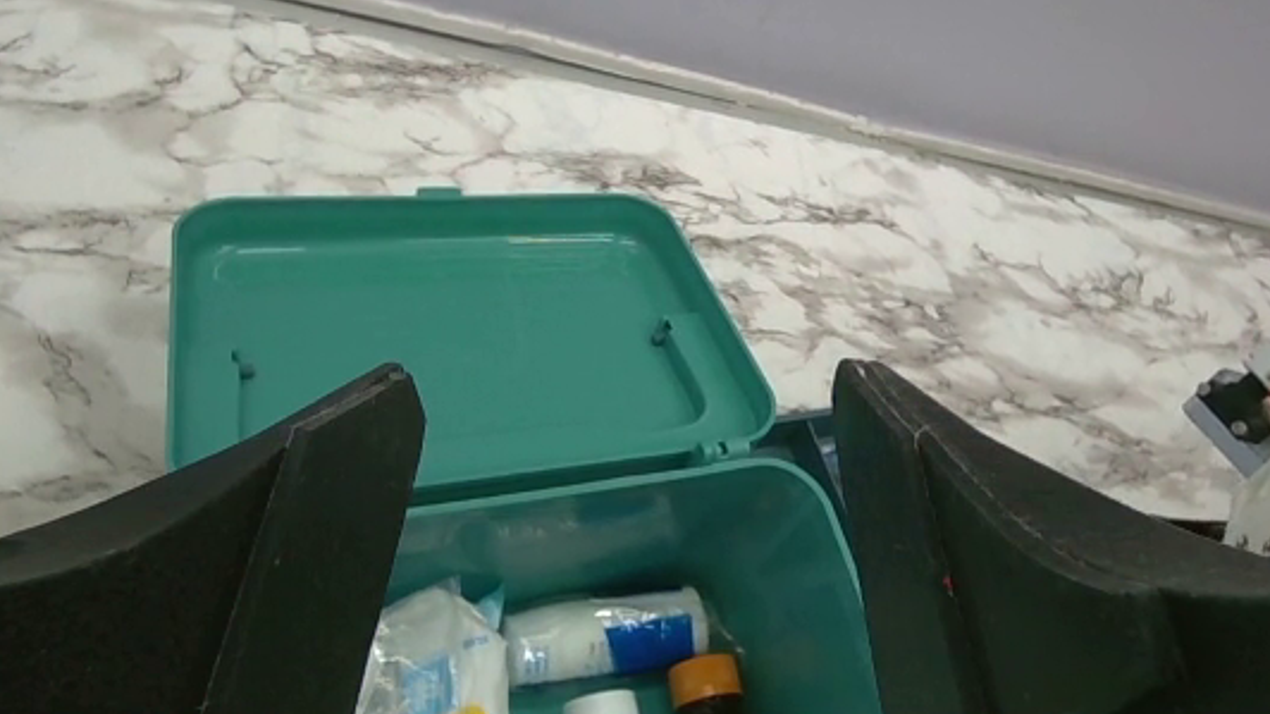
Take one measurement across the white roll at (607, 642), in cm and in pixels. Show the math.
Physical size ≈ 2.9 cm
Opposite edges: (602, 599), (611, 673)
Apparent size = √((611 - 602)² + (673 - 599)²) = 75 px
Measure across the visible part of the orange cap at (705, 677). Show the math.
Physical size ≈ 2.7 cm
Opposite edges: (670, 685), (736, 671)
Apparent size = √((736 - 670)² + (685 - 671)²) = 67 px
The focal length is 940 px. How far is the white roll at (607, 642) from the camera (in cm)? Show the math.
Depth = focal length · physical size / apparent size = 940 · 2.9 / 75 = 36.3 cm
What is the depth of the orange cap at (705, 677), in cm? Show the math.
Depth = focal length · physical size / apparent size = 940 · 2.7 / 67 = 37.9 cm
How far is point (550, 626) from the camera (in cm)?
36.9
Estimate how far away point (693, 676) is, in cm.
37.5
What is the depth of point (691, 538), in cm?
37.5
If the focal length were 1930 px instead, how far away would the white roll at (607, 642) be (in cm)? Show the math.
Depth = focal length · physical size / apparent size = 1930 · 2.9 / 75 = 74.6 cm
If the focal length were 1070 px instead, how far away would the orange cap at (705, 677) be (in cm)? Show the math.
Depth = focal length · physical size / apparent size = 1070 · 2.7 / 67 = 43.1 cm
